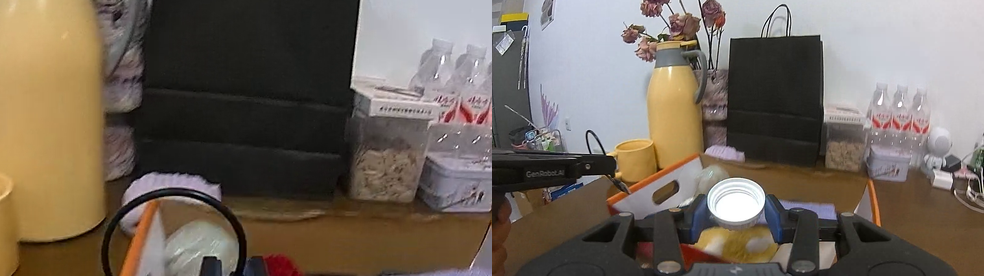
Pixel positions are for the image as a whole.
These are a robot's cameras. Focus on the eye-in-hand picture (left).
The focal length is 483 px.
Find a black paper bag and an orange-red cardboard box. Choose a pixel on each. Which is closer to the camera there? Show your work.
Black paper bag: at (250, 69), depth ~ 57.4 cm
Orange-red cardboard box: at (138, 256), depth ~ 31.3 cm
Depths: 31.3 < 57.4
Closer: orange-red cardboard box
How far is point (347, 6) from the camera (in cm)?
54.5
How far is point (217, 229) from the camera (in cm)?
39.7
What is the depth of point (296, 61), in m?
0.57
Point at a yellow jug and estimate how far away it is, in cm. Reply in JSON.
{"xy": [37, 108], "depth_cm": 40.9}
